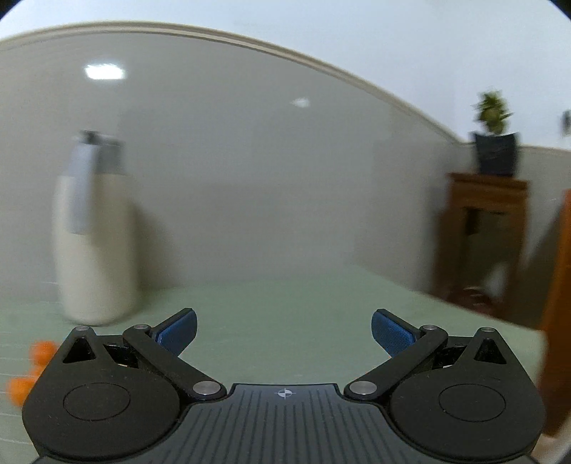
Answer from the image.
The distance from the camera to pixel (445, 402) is 4.5 cm.
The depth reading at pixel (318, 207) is 63.3 cm.
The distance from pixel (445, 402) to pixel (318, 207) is 60.3 cm.
